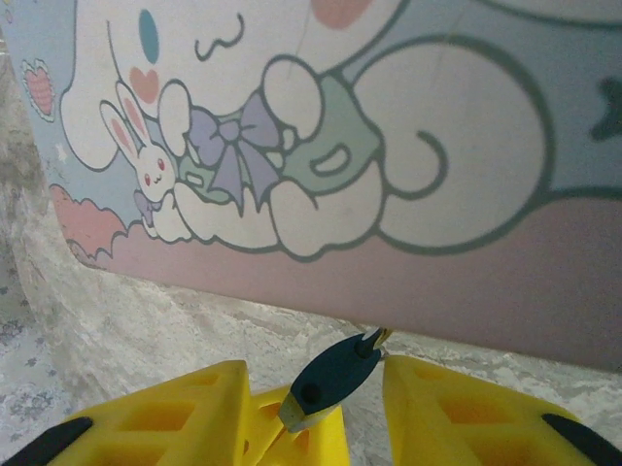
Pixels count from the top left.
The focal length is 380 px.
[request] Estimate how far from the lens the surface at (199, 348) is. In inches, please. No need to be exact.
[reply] Relative to the camera, the surface at (199, 348) sits at a depth of 9 inches.
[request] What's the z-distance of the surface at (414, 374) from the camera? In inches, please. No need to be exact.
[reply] The surface at (414, 374) appears at a camera distance of 3 inches.
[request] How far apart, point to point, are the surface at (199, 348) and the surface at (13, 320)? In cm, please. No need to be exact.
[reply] The surface at (199, 348) and the surface at (13, 320) are 49 centimeters apart.
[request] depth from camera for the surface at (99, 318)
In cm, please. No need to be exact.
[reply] The depth of the surface at (99, 318) is 35 centimeters.
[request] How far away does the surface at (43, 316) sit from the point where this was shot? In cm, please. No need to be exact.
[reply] From where the picture was taken, the surface at (43, 316) is about 49 centimeters away.
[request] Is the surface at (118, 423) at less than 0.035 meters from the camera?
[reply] No
